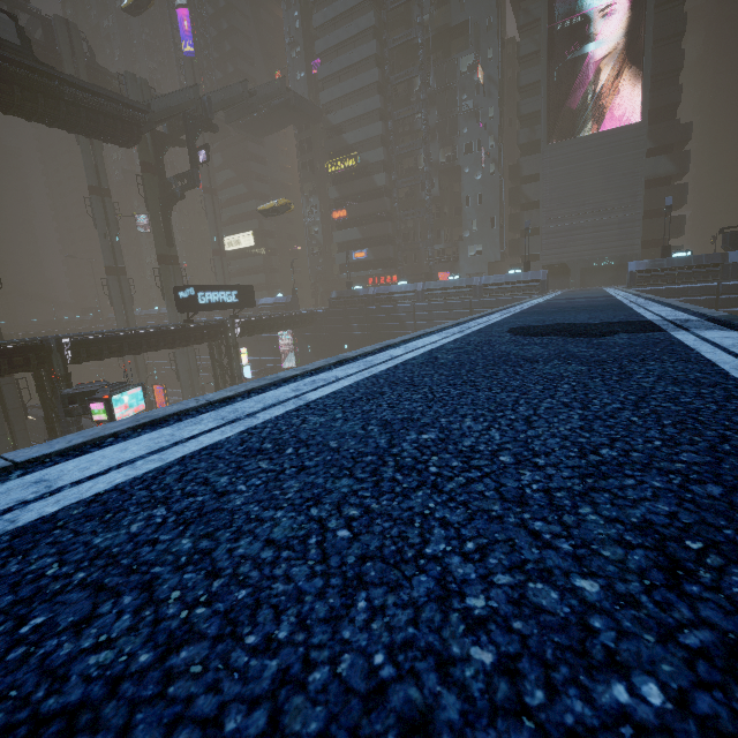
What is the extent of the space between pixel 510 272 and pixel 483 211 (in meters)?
14.2

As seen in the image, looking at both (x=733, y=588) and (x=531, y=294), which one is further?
(x=531, y=294)

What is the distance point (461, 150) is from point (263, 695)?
5349 centimetres

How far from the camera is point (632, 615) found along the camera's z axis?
0.84 m

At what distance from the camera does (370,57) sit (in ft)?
150

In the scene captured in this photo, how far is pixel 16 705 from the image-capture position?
0.75 metres

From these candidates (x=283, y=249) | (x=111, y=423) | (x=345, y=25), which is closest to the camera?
(x=111, y=423)

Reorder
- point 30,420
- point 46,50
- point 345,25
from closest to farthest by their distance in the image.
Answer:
point 30,420 < point 46,50 < point 345,25

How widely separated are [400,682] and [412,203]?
2136 inches

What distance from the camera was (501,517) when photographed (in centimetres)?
124

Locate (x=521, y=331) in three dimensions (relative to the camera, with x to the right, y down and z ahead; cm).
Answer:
(258, -63, 624)

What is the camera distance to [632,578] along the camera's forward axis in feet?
3.09

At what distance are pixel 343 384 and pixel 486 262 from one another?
4749 cm

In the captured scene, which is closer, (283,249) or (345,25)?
(345,25)

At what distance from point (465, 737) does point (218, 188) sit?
7937 centimetres

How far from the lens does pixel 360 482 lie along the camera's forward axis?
155 cm

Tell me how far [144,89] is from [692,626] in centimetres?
5155

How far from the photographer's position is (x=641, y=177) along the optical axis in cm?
3612

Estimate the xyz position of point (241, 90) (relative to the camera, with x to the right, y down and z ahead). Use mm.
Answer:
(-14061, -30730, 40719)

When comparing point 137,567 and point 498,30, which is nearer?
point 137,567

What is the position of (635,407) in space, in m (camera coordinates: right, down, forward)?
(1.57, 0.23, 2.16)

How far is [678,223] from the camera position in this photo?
37688 millimetres

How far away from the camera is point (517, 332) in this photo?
6.14m
